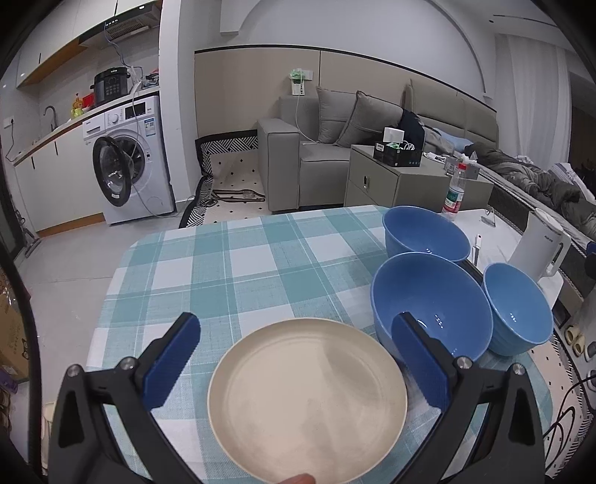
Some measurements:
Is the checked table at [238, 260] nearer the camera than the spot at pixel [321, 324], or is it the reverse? The spot at pixel [321, 324].
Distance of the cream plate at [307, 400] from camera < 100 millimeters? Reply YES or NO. NO.
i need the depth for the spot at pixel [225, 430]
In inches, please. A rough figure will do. 6 inches.
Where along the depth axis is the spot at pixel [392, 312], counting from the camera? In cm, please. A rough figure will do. 27 centimeters.
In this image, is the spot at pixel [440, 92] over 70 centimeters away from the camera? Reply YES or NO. YES.
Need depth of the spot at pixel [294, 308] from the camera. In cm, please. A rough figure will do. 32 centimeters.
